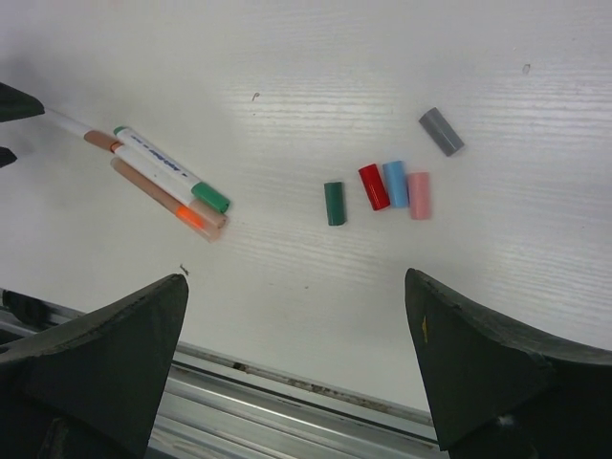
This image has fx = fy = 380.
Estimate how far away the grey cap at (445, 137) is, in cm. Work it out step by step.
Actual span ≈ 3.0 cm
Endpoints: (426, 113), (456, 151)
Apparent span = sqrt((456 - 426)^2 + (151 - 113)^2) = 48 px
Depth = focal length * actual span / apparent span = 380 * 3.0 / 48 = 23.8 cm
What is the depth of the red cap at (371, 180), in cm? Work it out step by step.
Actual span ≈ 3.0 cm
Endpoints: (366, 165), (382, 207)
Apparent span = sqrt((382 - 366)^2 + (207 - 165)^2) = 45 px
Depth = focal length * actual span / apparent span = 380 * 3.0 / 45 = 25.3 cm
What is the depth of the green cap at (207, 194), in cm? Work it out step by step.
Actual span ≈ 3.2 cm
Endpoints: (194, 186), (228, 208)
Apparent span = sqrt((228 - 194)^2 + (208 - 186)^2) = 40 px
Depth = focal length * actual span / apparent span = 380 * 3.2 / 40 = 30.4 cm
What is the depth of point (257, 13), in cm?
26.8
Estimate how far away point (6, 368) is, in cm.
6.2
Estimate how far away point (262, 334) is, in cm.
31.5
